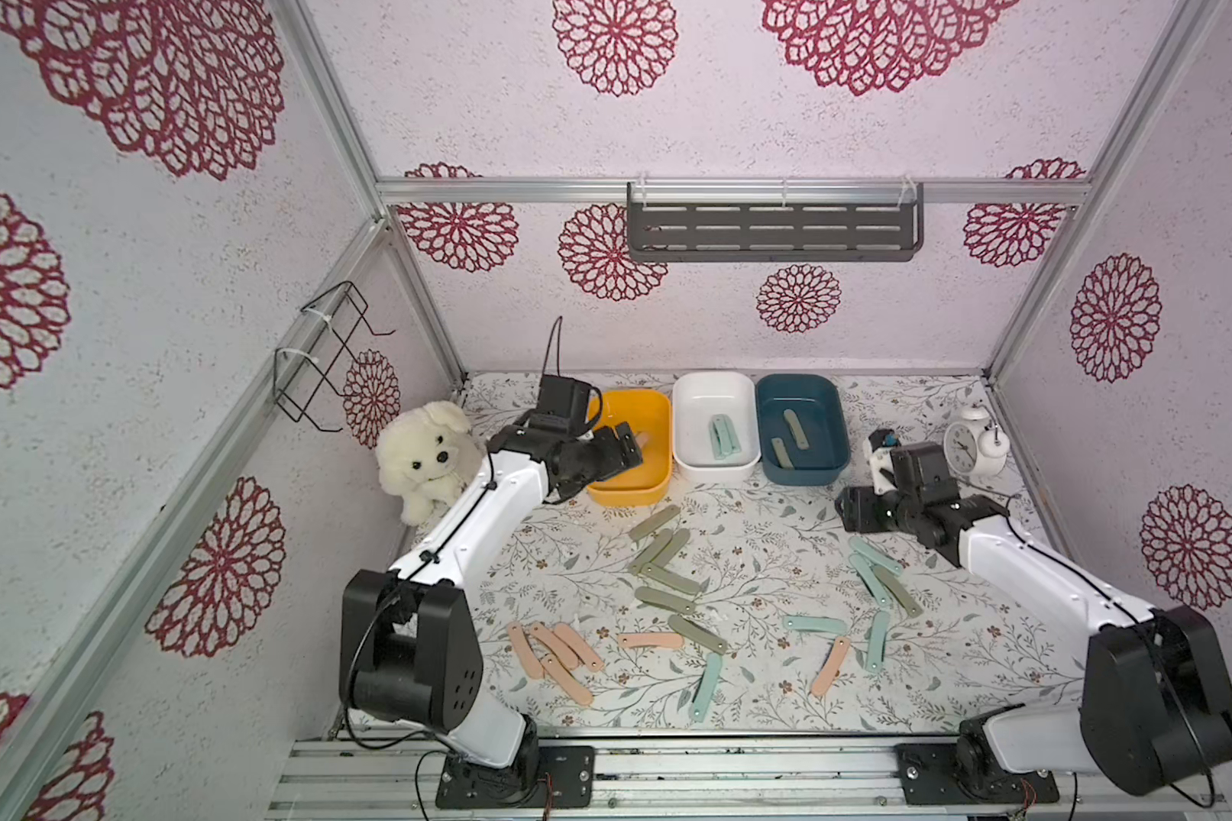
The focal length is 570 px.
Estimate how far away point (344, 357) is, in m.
0.827
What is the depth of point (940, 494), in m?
0.693
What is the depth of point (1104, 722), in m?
0.451
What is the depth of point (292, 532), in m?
0.784
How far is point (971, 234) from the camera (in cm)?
103.8
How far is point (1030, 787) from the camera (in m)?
0.747
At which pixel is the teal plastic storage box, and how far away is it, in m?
(819, 404), 1.156 m
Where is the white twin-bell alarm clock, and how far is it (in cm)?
(973, 446), 98.5 cm
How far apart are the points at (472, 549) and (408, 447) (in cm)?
47.5
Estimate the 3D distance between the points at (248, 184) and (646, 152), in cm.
53.6
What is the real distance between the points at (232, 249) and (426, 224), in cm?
36.3
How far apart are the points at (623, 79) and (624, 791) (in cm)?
99.4
